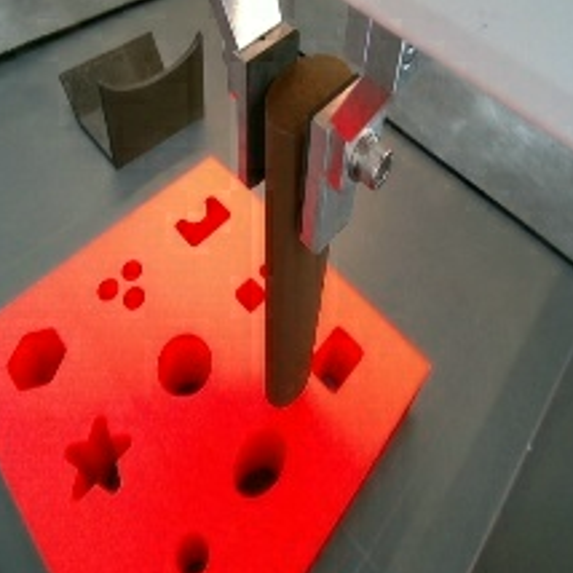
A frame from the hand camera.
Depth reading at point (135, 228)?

approx. 32.4 centimetres

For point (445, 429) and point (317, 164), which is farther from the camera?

point (445, 429)

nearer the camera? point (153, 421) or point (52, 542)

point (52, 542)

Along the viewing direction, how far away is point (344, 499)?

approx. 24.2 centimetres

